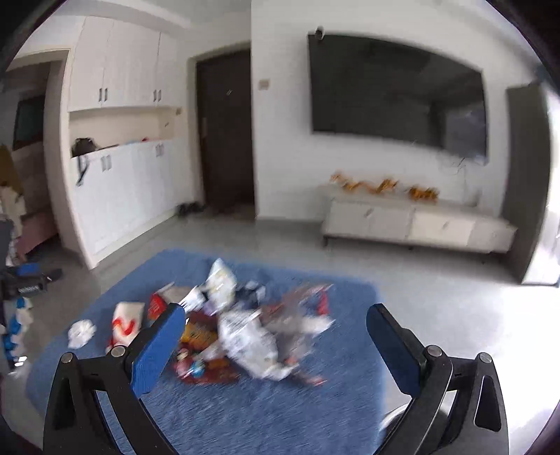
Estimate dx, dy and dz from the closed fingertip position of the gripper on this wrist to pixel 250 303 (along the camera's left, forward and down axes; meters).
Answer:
(0.047, 0.242, 0.069)

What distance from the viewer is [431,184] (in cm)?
136.8

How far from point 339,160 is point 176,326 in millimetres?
1658

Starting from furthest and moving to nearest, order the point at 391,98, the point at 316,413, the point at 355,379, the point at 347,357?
the point at 391,98 > the point at 347,357 > the point at 355,379 > the point at 316,413

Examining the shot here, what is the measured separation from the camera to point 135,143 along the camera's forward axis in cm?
161.1

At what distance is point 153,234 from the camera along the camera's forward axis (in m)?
1.97

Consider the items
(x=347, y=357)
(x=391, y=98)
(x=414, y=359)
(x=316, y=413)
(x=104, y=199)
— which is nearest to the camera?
(x=414, y=359)

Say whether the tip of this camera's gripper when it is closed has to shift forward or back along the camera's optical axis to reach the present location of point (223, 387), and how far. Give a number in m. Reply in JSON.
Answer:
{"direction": "forward", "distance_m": 0.116}

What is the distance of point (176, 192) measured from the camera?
7.786 ft

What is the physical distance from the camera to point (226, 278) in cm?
38.0

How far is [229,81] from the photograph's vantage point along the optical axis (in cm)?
196.0

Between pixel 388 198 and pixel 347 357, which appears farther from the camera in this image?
pixel 388 198

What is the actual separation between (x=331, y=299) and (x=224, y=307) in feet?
0.68

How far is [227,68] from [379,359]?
2.88 metres

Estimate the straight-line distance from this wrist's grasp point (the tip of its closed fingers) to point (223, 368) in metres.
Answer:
0.21

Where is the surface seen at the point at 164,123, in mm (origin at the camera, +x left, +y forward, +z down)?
(1396, 2120, -1511)

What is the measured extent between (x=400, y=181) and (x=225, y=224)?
64.58 inches

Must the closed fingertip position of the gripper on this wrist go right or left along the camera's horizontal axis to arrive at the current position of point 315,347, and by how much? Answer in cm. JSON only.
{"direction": "right", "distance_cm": 6.1}

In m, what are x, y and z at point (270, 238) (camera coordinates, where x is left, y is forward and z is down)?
(0.052, 1.762, -0.044)

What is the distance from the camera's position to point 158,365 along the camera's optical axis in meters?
0.07

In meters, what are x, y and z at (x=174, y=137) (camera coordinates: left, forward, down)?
(1.248, 2.187, -1.301)

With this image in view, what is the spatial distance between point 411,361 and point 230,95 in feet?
8.96

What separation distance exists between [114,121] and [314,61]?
6.418 ft

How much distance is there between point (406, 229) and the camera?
1.34 meters

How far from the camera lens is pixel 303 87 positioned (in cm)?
133.7

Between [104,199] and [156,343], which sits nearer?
[156,343]

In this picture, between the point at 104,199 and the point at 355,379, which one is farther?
the point at 104,199
